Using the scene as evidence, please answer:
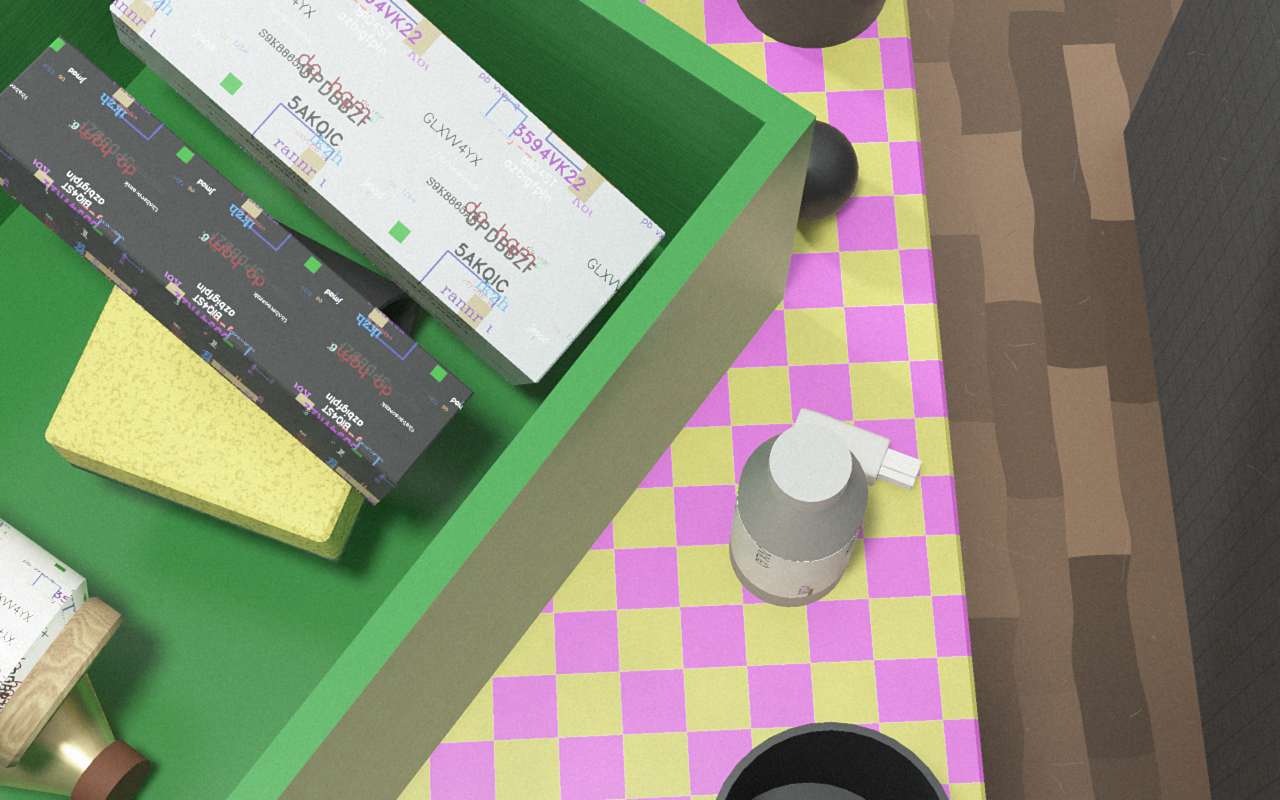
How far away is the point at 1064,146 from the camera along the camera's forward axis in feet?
5.790

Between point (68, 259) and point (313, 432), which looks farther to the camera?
point (68, 259)

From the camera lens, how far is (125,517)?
95.6cm

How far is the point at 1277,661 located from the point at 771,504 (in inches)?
26.36

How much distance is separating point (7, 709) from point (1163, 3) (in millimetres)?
1243

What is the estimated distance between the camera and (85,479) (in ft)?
3.155

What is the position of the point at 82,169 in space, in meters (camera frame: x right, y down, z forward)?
(-0.192, -0.079, 0.808)

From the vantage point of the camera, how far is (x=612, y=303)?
3.252 ft

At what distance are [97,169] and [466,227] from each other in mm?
134

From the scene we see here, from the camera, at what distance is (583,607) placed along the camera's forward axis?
94.9 cm

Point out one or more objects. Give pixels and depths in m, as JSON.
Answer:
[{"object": "bottle", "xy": [797, 516], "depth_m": 0.864}]

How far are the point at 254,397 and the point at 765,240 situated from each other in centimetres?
20.1

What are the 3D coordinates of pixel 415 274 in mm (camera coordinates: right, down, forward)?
(-82, -46, 856)

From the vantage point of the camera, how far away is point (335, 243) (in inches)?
39.33

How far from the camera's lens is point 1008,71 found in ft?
5.859

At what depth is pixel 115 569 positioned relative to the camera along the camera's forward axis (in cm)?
94.9

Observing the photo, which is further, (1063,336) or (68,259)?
(1063,336)

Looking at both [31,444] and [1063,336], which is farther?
[1063,336]
